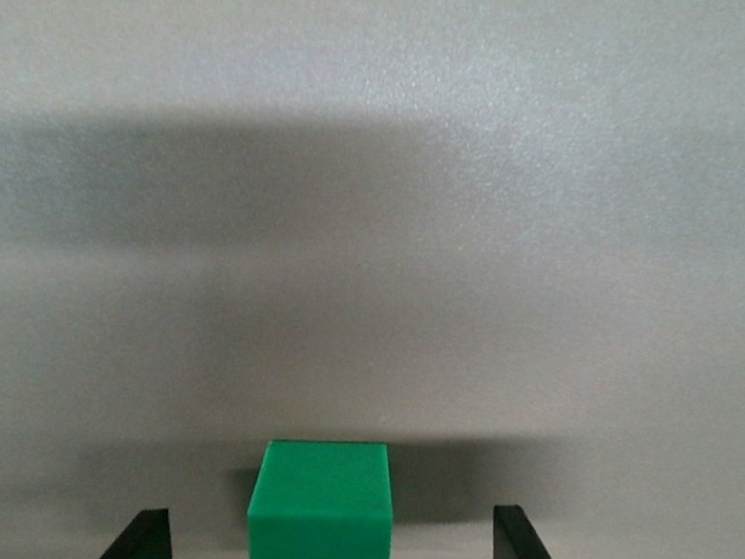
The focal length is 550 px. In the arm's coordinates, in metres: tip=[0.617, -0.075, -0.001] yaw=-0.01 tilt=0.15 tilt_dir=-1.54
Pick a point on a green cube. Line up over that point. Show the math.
Green cube: at (319, 509)
Spot straight below the gripper: (332, 516)
Gap right in the picture ~ -0.001 m
Gap up in the picture ~ 0.022 m
Picture right, in the arm's axes = (cos(yaw), sin(yaw)) = (cos(-0.01), sin(-0.01)) = (1.000, -0.010)
Picture up, in the arm's axes = (-sin(yaw), cos(yaw)) = (0.010, 1.000)
Move = gap right * picture right + gap up * picture up = -0.001 * (1.000, -0.010) + 0.022 * (0.010, 1.000) = (-0.001, 0.022) m
Target = tip + move = (0.617, -0.075) + (-0.001, 0.022) = (0.616, -0.053) m
Distance to move = sqrt((-0.001)**2 + 0.022**2) = 0.022 m
Lined up to begin with (within 0.02 m)? 0.022 >= 0.02, so no
